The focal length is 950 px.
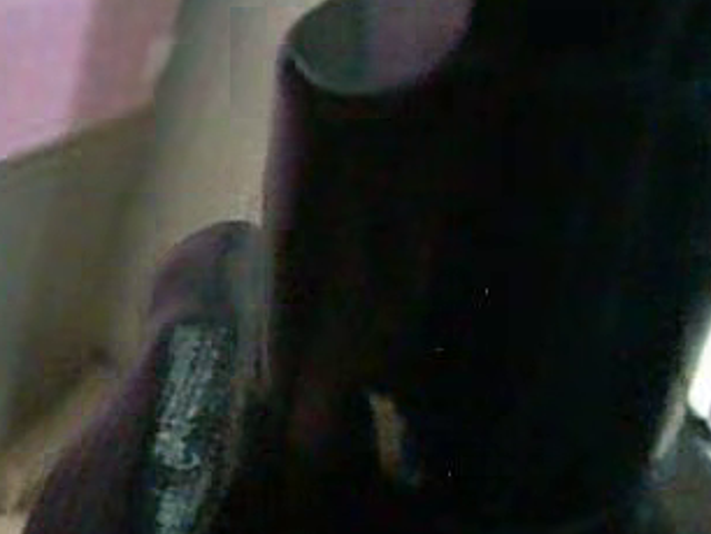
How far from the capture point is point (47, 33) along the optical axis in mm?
555

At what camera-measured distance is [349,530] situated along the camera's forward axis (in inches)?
2.19

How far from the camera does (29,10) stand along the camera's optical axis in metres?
0.527

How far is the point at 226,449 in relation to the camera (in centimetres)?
6.1

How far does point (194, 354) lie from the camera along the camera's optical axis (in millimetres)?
67

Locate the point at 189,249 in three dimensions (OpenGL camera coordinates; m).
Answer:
(-0.015, 0.001, -0.082)

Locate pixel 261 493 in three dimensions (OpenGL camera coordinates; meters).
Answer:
(-0.006, -0.014, -0.060)

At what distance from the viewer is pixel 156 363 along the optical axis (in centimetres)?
6.7

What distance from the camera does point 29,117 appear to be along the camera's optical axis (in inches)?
23.07

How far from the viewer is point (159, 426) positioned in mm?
61

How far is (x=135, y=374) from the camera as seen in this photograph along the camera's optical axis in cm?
6.8
